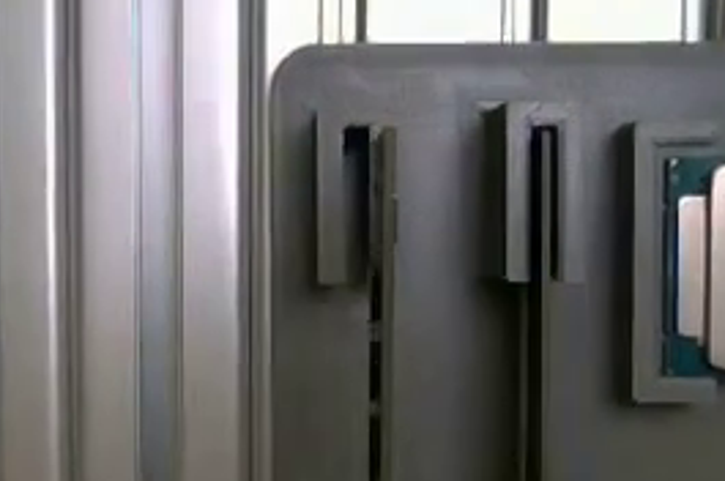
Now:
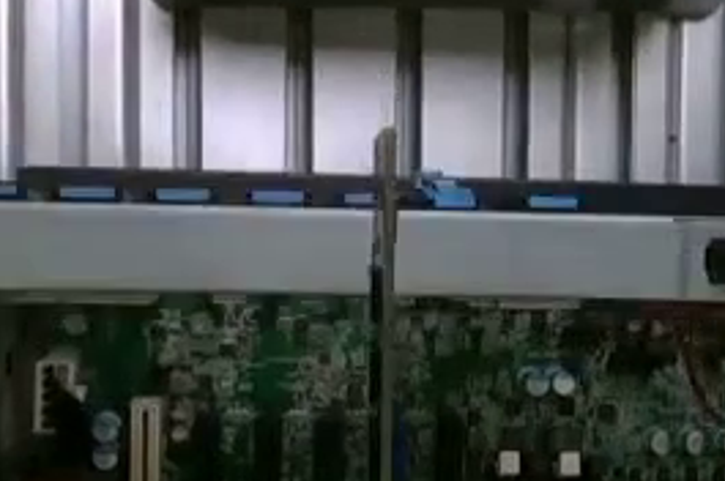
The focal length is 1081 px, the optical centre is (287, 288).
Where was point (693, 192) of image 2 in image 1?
out of view
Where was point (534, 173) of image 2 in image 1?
out of view
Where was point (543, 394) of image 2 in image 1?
out of view
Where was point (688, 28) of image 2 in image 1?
out of view
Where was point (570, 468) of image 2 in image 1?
out of view
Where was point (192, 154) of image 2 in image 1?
out of view
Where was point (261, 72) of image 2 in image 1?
out of view
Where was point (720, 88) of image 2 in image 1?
out of view
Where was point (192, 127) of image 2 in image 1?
out of view
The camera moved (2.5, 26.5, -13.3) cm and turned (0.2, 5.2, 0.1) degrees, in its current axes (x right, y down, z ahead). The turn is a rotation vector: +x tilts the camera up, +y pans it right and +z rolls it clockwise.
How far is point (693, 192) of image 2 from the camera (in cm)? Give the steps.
Same point in image 1: out of view, so can't triangulate
Depth ≈ 37.6 cm
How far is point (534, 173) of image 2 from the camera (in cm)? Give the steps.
Same point in image 1: out of view, so can't triangulate
Depth ≈ 39.1 cm
